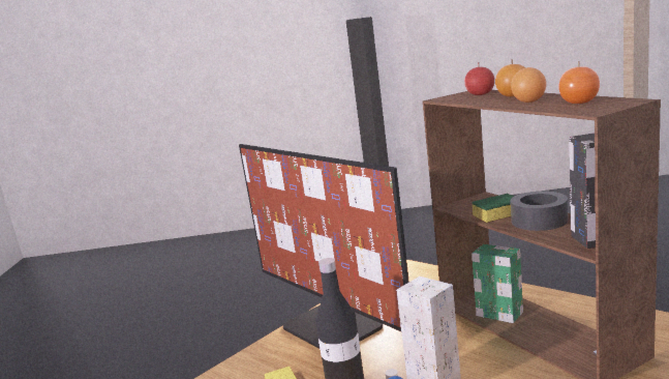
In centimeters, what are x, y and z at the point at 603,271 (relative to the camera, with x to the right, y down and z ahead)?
(47.5, 14.5, 108.2)

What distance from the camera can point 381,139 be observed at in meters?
2.915

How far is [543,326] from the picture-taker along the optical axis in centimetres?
137.5

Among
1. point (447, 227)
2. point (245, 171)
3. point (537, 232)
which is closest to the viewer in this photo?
point (537, 232)

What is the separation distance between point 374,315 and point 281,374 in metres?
0.235

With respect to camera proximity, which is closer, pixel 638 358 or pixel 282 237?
pixel 638 358

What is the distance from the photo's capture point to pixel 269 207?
159.9cm

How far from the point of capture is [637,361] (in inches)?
46.64

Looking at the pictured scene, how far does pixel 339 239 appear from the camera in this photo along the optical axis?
4.556 ft

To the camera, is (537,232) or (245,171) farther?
(245,171)

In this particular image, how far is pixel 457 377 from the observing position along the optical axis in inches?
47.41

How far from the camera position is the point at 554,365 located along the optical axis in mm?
1233

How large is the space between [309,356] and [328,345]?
0.897 feet

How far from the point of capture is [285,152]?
4.809 feet

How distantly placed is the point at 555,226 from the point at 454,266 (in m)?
0.350

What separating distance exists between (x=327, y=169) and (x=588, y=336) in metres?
0.667

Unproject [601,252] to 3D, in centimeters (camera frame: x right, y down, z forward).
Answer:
(46.6, 10.9, 106.9)
